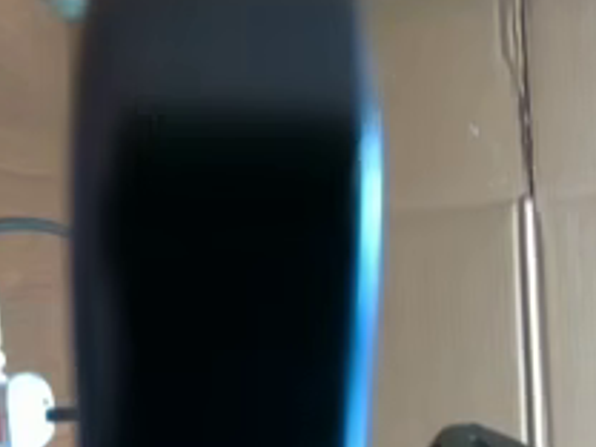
**Question:** Range to the spot at pixel (511, 325)?
[A] 1.772 m
[B] 0.931 m
**Answer:** [B] 0.931 m

**Question:** What's the range from the camera to the spot at pixel (445, 385)?
[A] 1.796 m
[B] 0.932 m
**Answer:** [B] 0.932 m

**Question:** So how far away from us is the spot at pixel (416, 116) in this picture?
[A] 0.936 m
[B] 1.582 m
**Answer:** [A] 0.936 m

**Question:** Which is closer to where the photo was taken from, the spot at pixel (4, 210) or the spot at pixel (485, 302)?
[A] the spot at pixel (485, 302)
[B] the spot at pixel (4, 210)
**Answer:** [B] the spot at pixel (4, 210)

**Question:** Need depth of the spot at pixel (505, 236) from the camera.
[A] 0.444 m
[B] 0.932 m
[C] 0.643 m
**Answer:** [B] 0.932 m

**Question:** The spot at pixel (585, 382) — depth?
[A] 1.832 m
[B] 3.613 m
[C] 0.929 m
**Answer:** [C] 0.929 m

**Question:** Give an estimate of the distance between the spot at pixel (505, 236) and the spot at pixel (485, 302).
[A] 0.046 m
[B] 0.067 m
**Answer:** [B] 0.067 m

